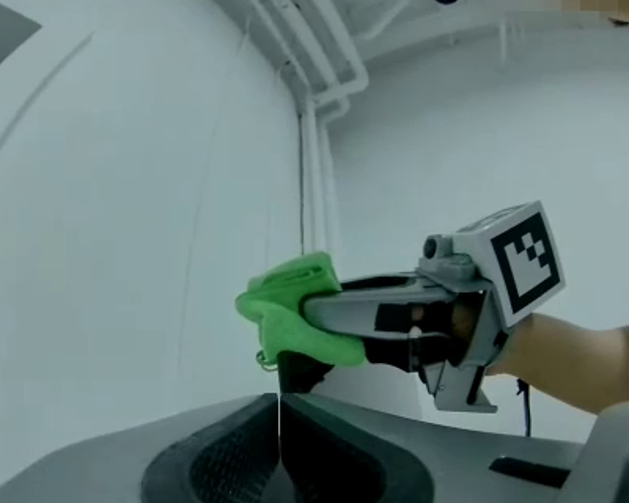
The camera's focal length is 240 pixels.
Between the spot at (334,434) and the spot at (52,290), the lens is nearest to the spot at (334,434).
distance from the spot at (420,439) to the spot at (301,161) is roughly 1337 millimeters
The spot at (420,439) sits 62 millimeters from the camera.
Relative to the spot at (126,329), the spot at (293,252) is further back by 646 millimeters.
A straight line from the spot at (101,389) to the spot at (126,329) would be 119 millimeters long.
From the camera's viewpoint, the farther of the spot at (101,389) and the spot at (301,161) is the spot at (301,161).
